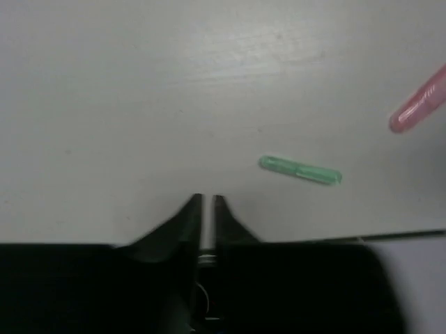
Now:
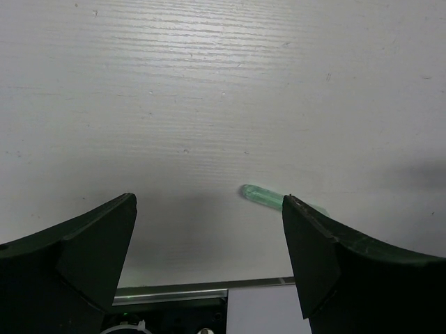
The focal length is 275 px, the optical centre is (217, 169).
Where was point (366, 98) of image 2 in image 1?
[362, 66]
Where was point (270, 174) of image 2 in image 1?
[283, 146]
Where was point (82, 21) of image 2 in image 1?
[128, 56]
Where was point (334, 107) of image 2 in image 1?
[332, 79]
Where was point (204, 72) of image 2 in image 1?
[215, 73]
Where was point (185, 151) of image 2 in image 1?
[210, 136]
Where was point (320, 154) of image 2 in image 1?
[326, 123]
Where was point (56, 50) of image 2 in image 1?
[114, 79]
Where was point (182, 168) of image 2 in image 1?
[209, 150]
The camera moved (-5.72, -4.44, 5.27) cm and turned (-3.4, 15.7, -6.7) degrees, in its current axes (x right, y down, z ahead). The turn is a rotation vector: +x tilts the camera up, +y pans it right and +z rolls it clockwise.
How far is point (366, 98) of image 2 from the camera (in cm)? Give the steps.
Same point in image 1: (362, 66)
Lens distortion: small
Without the rotation = (362, 66) rotated by (3.4, -15.7, 6.7) degrees = (289, 71)
Disparity in x = 289 - 366 = -77 px
Pixels from centre = 289 - 217 = 72 px
Depth = (focal length * move right - pixels from centre * move ahead) / disparity = (275 * (-5.72) - 72 * 5.27) / (-77) = (-1573 - 379.44) / (-77) = -1952.44 / (-77) = 25.4 cm
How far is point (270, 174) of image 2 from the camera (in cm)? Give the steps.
Same point in image 1: (283, 146)
Lens distortion: small
Without the rotation = (283, 146) rotated by (3.4, -15.7, 6.7) degrees = (210, 134)
Disparity in x = 210 - 270 = -60 px
Pixels from centre = 210 - 217 = -7 px
Depth = (focal length * move right - pixels from centre * move ahead) / disparity = (275 * (-5.72) - (-7) * 5.27) / (-60) = (-1573 - (-36.89)) / (-60) = -1536.11 / (-60) = 25.6 cm
